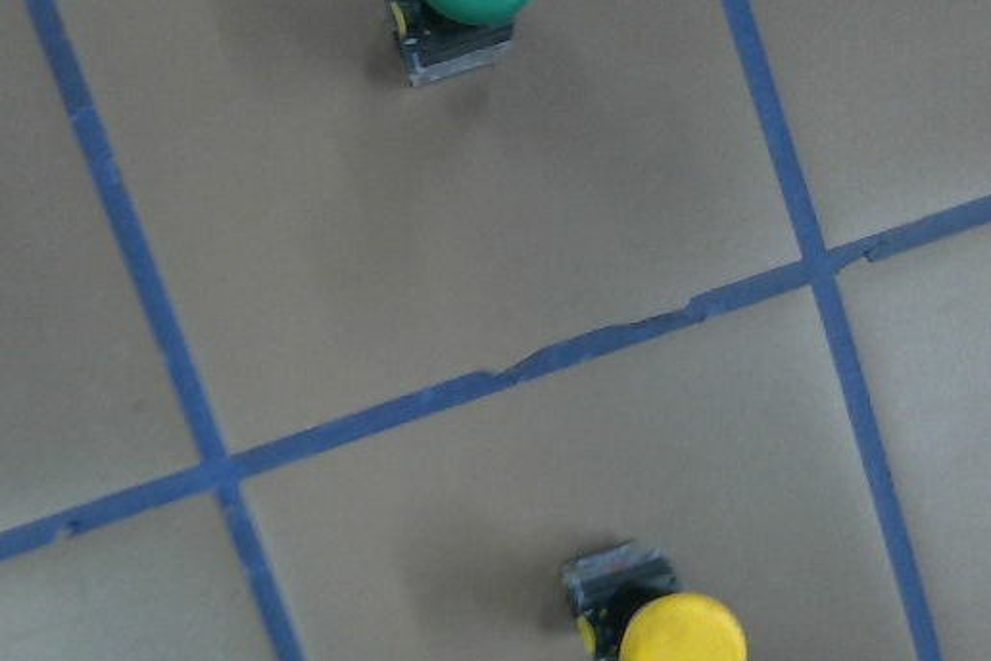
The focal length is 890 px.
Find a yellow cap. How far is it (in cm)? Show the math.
Location: (682, 642)
Endpoints: (621, 656), (746, 656)
Apparent size = 746 - 621 = 125 px
Physical size: about 3.7 cm
Depth = focal length * physical size / apparent size = 890 * 3.7 / 125 = 26.3 cm
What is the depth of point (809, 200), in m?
0.332
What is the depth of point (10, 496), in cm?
31.6
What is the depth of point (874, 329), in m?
0.339
